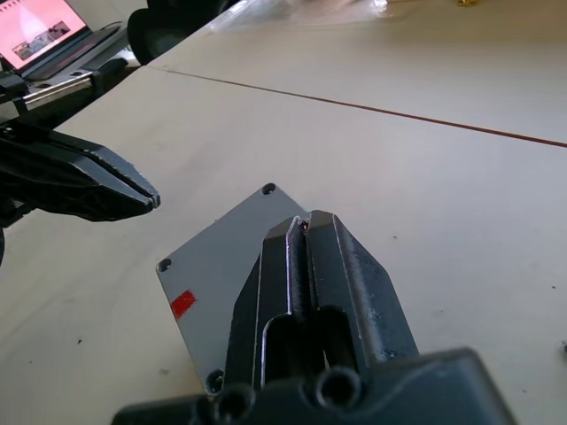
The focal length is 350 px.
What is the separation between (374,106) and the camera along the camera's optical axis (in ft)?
0.967

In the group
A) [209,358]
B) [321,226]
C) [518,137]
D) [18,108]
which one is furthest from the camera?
[518,137]

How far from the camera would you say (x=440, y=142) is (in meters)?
0.241

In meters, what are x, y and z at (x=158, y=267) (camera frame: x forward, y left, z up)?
(0.157, 0.056, -0.026)

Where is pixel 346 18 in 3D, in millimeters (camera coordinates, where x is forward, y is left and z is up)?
(445, -84, 249)

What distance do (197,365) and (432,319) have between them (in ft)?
0.351

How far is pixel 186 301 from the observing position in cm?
13.8

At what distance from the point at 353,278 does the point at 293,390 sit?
0.023 m

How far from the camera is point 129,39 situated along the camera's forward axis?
3.344 feet

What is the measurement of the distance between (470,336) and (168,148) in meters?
0.337

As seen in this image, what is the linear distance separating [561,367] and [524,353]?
1.2 centimetres

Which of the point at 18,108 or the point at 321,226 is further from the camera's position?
the point at 18,108

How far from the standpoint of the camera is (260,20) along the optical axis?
22.47 inches

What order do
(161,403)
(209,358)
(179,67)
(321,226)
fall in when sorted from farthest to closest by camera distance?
(179,67) > (209,358) > (321,226) > (161,403)

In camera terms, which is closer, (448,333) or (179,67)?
(448,333)

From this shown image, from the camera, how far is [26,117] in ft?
0.539

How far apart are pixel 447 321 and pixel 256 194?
106 mm

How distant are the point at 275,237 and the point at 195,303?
6.8 centimetres

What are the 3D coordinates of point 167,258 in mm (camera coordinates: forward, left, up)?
(159, 52, -22)

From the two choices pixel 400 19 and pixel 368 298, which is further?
pixel 400 19

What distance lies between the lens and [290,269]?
0.072 metres

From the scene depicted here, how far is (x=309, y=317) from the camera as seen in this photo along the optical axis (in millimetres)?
65

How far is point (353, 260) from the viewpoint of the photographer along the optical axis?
0.228 feet
